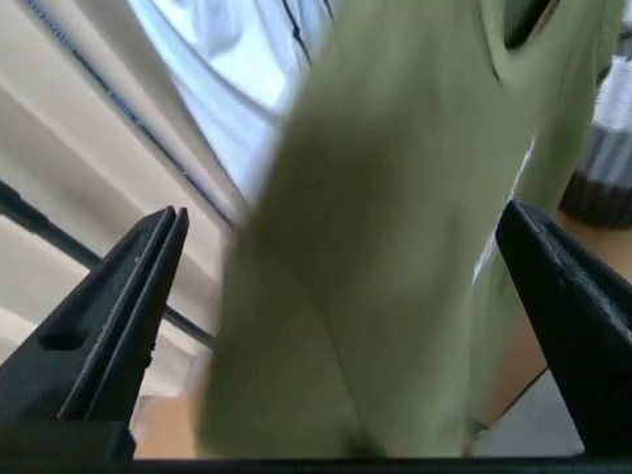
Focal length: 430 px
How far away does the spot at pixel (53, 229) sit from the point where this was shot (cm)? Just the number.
54
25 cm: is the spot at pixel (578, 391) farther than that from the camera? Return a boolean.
false
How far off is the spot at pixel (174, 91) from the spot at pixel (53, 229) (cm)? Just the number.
29
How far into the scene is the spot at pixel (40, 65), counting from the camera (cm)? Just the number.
57
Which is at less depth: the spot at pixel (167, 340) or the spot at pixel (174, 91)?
spot at pixel (174, 91)
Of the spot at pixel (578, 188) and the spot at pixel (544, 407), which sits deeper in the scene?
spot at pixel (578, 188)
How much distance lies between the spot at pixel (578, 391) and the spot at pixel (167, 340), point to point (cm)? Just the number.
111
